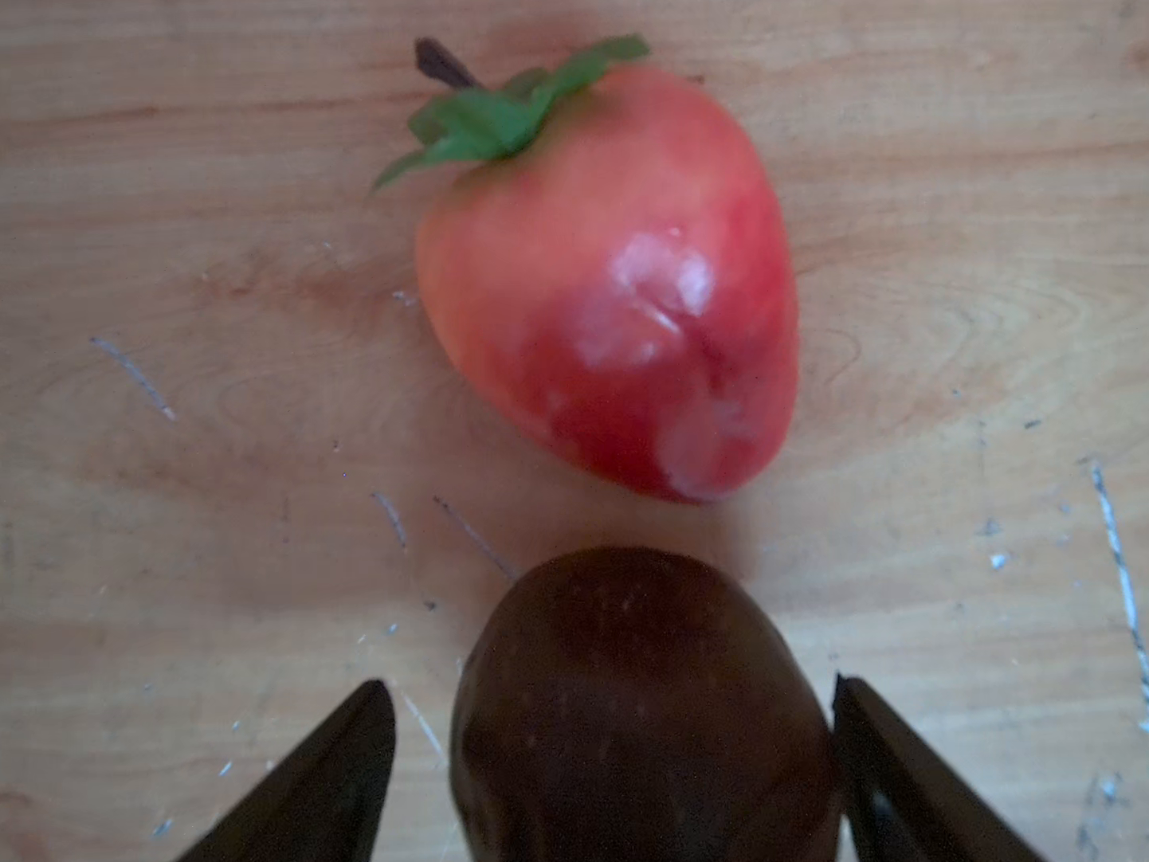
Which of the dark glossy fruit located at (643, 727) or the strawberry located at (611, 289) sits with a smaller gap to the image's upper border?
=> the strawberry
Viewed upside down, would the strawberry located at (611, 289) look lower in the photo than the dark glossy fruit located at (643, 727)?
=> yes
